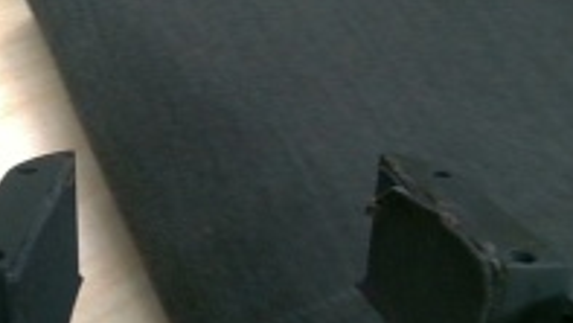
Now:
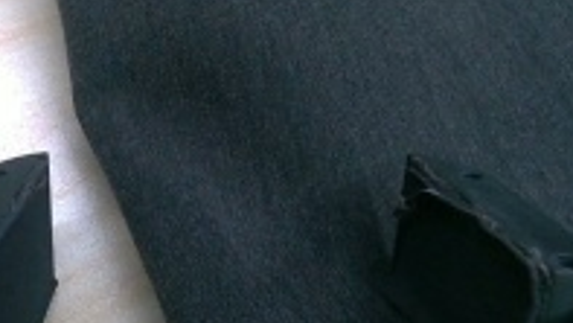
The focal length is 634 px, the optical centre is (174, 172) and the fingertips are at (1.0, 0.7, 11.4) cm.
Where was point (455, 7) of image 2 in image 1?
[340, 48]
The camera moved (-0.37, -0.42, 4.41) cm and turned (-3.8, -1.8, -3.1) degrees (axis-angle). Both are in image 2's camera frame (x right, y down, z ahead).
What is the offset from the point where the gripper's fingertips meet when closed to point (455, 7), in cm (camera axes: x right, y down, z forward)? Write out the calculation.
Match in image 1: (340, 48)
Lens distortion: small
Without the rotation = (340, 48) rotated by (3.8, 1.8, 3.1) degrees = (372, 12)
Shift in x = 372 - 455 = -83 px
Pixels from centre = 372 - 174 = 198 px
Depth = (focal length * move right - pixels from centre * move ahead) / shift = (634 * (-0.37) - 198 * 4.41) / (-83) = (-234.58 - 873.18) / (-83) = -1107.76 / (-83) = 13.3 cm
Right of the camera = (x - centre x) * depth / focal length = (455 - 174) * 13.3 / 634 = 5.9 cm
Down from the camera = (y - centre y) * depth / focal length = (7 - 172) * 13.3 / 634 = -3.5 cm
Offset = (right, down, depth) - fingertips = (5.9, -3.5, 13.3) - (1.0, 0.7, 11.4) = (4.9, -4.2, 1.9) cm
Between the fingers? no
